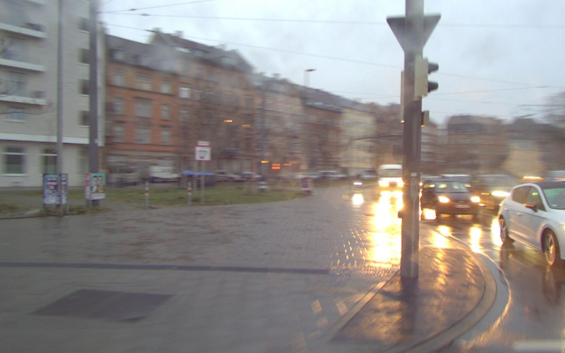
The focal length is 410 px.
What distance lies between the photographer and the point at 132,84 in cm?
5729

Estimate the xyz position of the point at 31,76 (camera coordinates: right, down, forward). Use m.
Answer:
(-21.25, -8.18, 35.14)

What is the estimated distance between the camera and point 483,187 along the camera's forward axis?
1985 centimetres

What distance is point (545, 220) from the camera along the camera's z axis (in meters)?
7.64

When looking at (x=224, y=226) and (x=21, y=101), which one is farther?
(x=21, y=101)

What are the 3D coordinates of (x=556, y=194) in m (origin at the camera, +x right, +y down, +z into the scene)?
(5.25, 0.33, 7.92)

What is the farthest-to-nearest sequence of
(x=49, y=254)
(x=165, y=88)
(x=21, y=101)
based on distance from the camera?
(x=165, y=88), (x=21, y=101), (x=49, y=254)

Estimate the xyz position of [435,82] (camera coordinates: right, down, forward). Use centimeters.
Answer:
(221, -131, 597)

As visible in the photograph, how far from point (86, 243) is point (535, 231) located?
28.6 feet

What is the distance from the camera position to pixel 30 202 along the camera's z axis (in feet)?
57.2

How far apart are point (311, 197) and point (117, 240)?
16.6 m

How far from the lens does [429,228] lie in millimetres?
11544

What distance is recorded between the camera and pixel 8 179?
34.5 metres

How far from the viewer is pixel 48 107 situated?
36.1m

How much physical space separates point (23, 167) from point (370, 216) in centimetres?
3298

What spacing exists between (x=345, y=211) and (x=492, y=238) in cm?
637

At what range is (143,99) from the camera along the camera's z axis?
58509mm

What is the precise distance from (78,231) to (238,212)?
5625 millimetres

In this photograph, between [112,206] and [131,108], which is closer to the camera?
[112,206]

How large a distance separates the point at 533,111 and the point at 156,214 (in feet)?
92.2

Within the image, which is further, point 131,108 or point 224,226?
point 131,108

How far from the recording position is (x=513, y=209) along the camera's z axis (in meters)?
9.35

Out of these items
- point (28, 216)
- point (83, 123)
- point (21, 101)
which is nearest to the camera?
point (28, 216)
